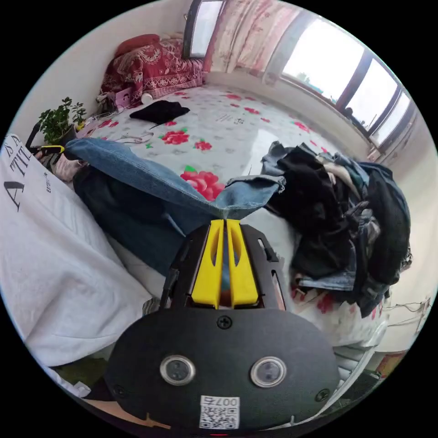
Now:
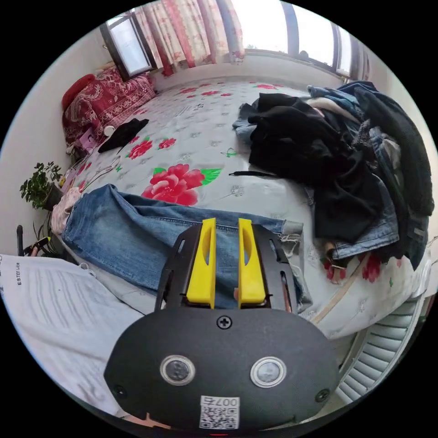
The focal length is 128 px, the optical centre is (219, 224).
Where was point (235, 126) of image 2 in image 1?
[264, 159]
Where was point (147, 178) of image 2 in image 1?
[178, 171]
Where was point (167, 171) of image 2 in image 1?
[198, 174]
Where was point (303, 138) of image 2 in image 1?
[310, 197]
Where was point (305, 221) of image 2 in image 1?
[287, 255]
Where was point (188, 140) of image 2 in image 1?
[222, 152]
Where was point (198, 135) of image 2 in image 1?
[231, 152]
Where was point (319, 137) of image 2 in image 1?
[322, 201]
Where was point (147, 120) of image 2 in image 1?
[188, 110]
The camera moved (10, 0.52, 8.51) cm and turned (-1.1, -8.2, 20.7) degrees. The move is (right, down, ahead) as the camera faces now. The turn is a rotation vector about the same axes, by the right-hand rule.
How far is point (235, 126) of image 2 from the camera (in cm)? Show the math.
Same point in image 1: (264, 159)
Lens distortion: too large to triangulate
Estimated depth ≈ 43.8 cm
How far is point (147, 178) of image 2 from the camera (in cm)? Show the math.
Same point in image 1: (178, 171)
Lens distortion: too large to triangulate
Estimated depth ≈ 40.5 cm
